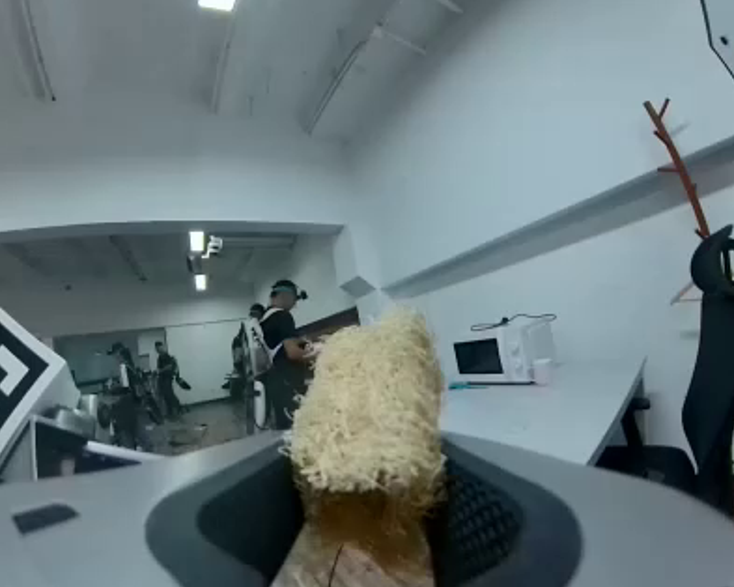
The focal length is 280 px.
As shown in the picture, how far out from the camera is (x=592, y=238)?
3.758 feet

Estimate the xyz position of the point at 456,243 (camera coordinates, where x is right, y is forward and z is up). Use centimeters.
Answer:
(56.5, 172.1, 31.1)

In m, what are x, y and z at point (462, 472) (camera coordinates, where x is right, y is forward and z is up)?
(0.028, 0.073, -0.052)

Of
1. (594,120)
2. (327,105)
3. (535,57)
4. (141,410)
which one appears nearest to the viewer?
(594,120)

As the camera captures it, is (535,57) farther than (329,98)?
No

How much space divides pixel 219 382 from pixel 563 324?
5596mm

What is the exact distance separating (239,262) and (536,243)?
206.02 inches

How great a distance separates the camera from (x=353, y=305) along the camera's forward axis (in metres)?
2.97

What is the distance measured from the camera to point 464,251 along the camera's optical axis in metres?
1.68

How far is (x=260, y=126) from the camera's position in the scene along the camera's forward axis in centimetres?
222.1

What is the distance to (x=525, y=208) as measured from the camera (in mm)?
1313

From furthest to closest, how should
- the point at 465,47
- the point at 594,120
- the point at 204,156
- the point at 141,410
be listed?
the point at 141,410 > the point at 204,156 > the point at 465,47 > the point at 594,120

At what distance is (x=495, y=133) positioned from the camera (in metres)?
1.39

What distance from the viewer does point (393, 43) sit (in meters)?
1.67

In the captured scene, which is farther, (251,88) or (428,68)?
(251,88)

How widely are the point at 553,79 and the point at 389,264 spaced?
167.6 cm

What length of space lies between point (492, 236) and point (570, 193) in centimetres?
48.2

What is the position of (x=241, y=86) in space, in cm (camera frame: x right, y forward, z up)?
(-103.9, 192.6, 173.4)

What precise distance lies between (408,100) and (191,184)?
177.7 centimetres

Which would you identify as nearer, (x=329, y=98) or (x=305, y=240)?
(x=329, y=98)

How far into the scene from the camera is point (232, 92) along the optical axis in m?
1.89

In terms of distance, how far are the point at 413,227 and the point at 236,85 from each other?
6.051 ft

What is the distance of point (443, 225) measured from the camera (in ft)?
5.89
